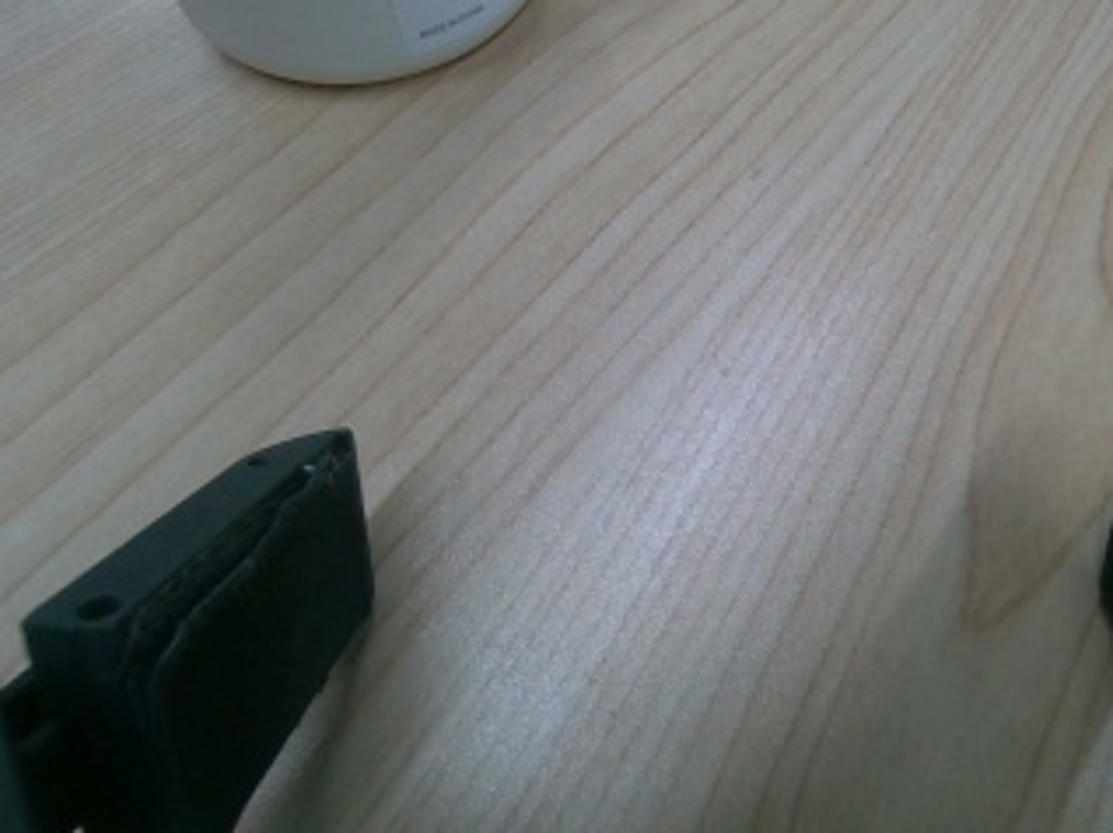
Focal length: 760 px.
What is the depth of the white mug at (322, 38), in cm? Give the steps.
Actual size ~ 4.9 cm
Endpoints: (204, 38), (491, 38)
Apparent size = 491 - 204 = 287 px
Distance = focal length * actual size / apparent size = 760 * 4.9 / 287 = 13.0 cm
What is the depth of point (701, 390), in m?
0.11
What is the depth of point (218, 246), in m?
0.12
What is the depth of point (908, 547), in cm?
9.8
